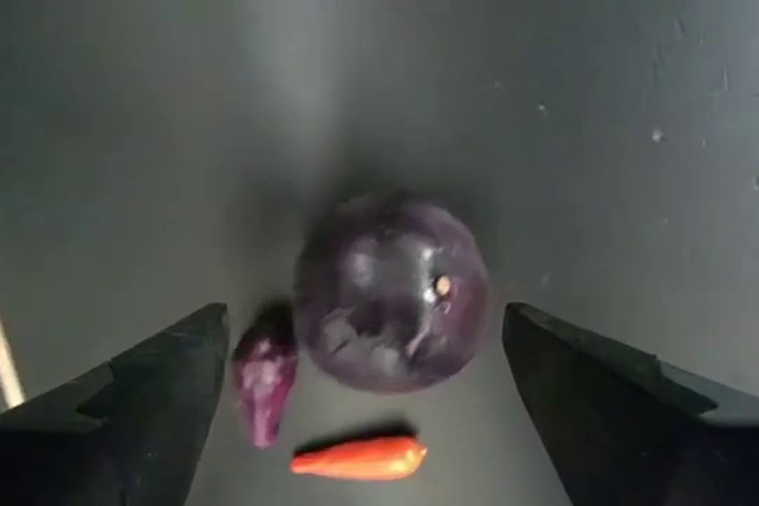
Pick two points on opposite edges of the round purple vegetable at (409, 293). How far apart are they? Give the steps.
True span ≈ 6.2 cm
Opposite edges: (294, 293), (488, 293)
Span in pixels = 488 - 294 = 194 px
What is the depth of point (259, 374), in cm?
17.0
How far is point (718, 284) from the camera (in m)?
0.181
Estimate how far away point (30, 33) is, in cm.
17.7
